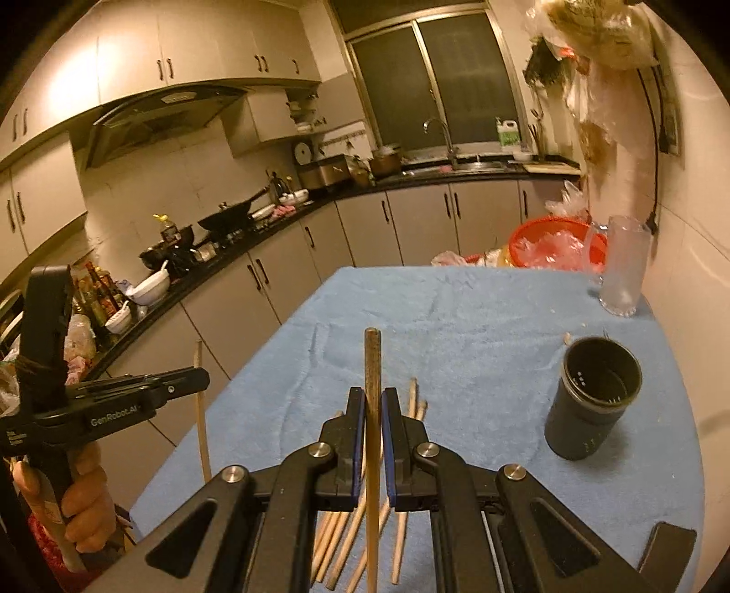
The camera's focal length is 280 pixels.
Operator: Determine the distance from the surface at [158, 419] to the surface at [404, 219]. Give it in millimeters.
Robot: The distance is about 1567 millimeters.
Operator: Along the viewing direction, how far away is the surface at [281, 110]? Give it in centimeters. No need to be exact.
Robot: 141 centimeters or so.
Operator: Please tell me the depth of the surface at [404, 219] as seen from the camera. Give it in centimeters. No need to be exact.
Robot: Looks like 153 centimeters.
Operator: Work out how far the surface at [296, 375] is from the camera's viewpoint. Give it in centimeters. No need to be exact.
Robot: It's 42 centimeters away.
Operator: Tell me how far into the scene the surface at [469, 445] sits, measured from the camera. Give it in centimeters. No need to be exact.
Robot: It's roughly 26 centimeters from the lens.
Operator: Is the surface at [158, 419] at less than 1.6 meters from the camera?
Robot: Yes
